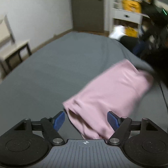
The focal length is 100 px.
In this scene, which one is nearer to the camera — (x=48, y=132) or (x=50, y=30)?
(x=48, y=132)

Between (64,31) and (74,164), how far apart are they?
2.51 m

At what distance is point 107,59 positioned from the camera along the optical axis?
0.47m

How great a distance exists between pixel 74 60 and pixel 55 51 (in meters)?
0.18

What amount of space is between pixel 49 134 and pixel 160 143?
0.09 meters

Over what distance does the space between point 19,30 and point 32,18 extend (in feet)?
1.04

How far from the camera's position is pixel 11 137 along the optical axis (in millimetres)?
50

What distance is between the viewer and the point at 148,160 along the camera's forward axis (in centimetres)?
3.2

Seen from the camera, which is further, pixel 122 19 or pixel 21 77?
pixel 122 19

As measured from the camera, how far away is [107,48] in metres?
0.55

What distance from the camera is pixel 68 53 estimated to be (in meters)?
0.56

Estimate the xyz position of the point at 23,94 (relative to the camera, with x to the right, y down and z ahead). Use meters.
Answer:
(-0.270, 0.042, 0.367)

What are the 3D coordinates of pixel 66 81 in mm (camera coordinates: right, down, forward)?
(-71, -9, 395)

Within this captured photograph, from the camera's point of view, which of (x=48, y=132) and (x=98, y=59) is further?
(x=98, y=59)

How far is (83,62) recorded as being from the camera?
0.48m

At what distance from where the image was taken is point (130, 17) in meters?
1.31

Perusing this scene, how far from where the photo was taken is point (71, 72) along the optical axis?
0.43 m

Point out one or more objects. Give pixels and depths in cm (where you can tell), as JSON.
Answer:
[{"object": "pink garment", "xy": [112, 93]}, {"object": "grey bed", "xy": [47, 77], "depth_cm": 42.6}]
